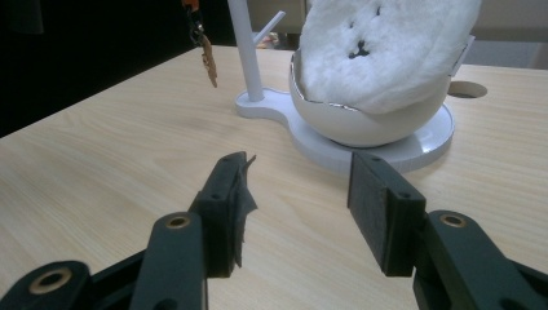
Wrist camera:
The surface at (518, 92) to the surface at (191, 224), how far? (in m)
0.411
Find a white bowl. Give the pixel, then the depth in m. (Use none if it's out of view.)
(362, 125), 0.212 meters
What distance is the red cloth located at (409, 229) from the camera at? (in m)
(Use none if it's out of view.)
none
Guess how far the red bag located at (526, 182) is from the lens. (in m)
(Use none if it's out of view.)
none
